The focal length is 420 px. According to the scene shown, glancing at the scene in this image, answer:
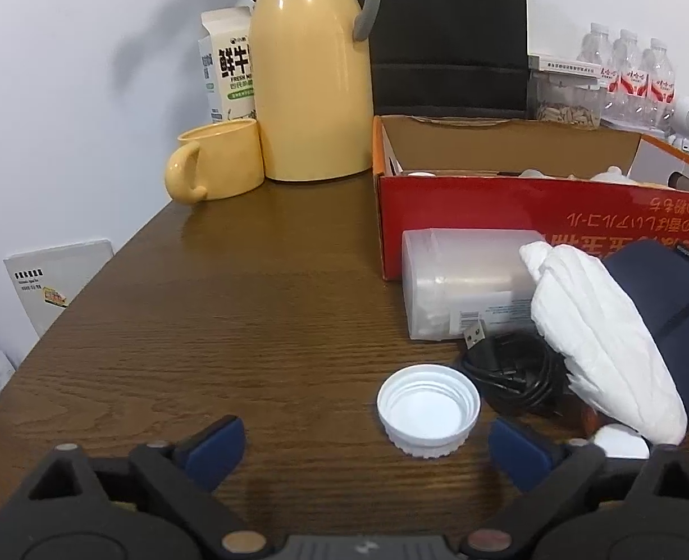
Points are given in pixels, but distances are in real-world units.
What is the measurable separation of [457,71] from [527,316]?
17.71 inches

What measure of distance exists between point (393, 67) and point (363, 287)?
39.9cm

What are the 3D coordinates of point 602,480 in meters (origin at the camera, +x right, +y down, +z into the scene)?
(0.057, 0.044, 0.073)

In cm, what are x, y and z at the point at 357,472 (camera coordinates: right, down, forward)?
(0.4, 7.5, 15.1)

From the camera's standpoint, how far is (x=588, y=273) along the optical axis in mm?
178

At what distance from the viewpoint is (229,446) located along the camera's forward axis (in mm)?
123

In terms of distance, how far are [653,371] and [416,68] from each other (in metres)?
0.51

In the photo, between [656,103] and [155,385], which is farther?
[656,103]

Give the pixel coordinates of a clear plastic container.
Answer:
(460, 283)

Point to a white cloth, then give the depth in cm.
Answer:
(595, 334), 14.7 cm

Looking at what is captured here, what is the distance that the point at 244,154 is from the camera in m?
0.44

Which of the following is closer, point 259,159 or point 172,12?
point 259,159

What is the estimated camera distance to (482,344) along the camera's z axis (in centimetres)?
18.3

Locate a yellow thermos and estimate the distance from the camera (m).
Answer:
(309, 81), 0.409 m

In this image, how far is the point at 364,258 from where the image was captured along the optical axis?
0.990ft

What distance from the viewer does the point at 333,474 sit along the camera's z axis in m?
0.15

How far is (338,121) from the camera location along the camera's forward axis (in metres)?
0.44

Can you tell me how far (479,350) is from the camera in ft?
0.59

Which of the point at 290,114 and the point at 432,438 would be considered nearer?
the point at 432,438

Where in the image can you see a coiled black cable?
(516, 373)

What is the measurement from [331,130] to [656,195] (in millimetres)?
328

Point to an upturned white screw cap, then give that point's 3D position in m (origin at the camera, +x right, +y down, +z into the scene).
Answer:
[428,410], at (0.032, 0.051, 0.156)
